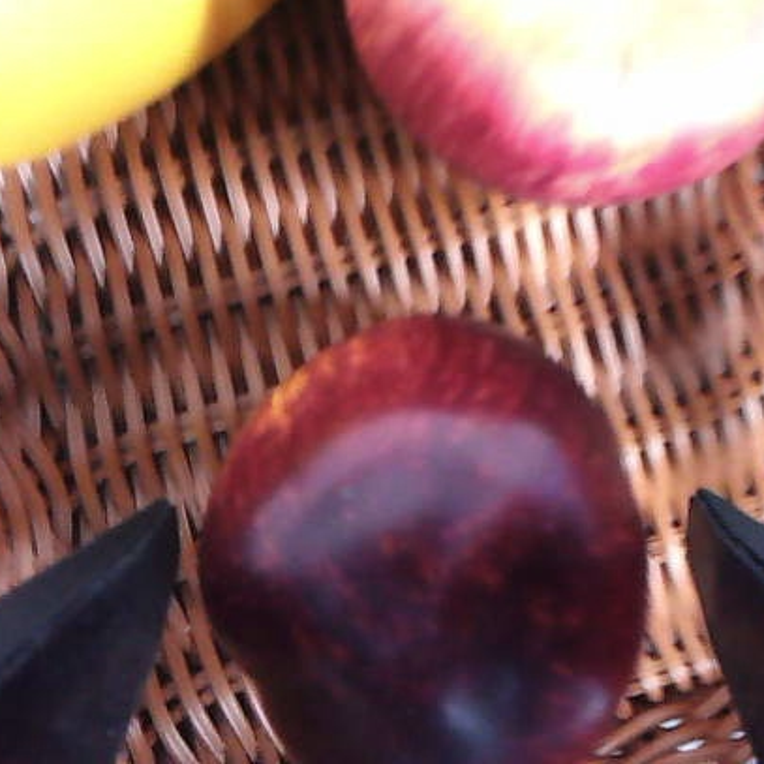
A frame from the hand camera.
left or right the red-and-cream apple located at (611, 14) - Right.
